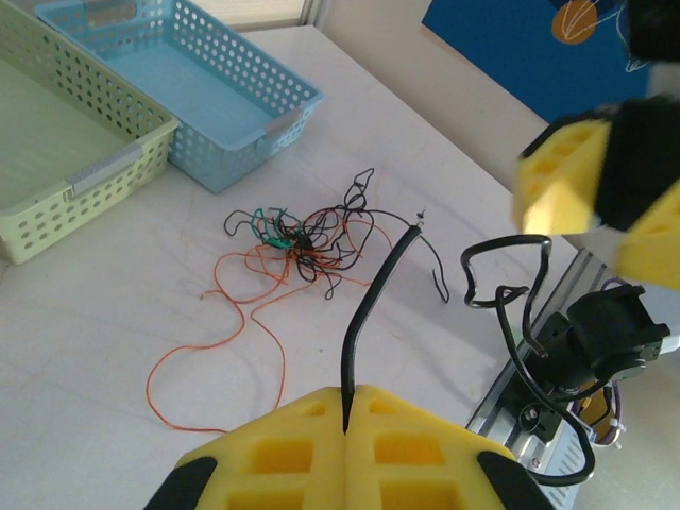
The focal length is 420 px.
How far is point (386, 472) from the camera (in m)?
0.060
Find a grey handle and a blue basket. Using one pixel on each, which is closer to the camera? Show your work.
Grey handle: pixel (100, 170), depth ≈ 37.5 cm
Blue basket: pixel (241, 105), depth ≈ 62.9 cm
Depths: 37.5 < 62.9
Closer to the camera: grey handle
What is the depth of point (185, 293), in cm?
42.3
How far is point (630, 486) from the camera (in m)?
0.480
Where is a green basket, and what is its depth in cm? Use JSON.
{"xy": [83, 137], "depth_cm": 48.8}
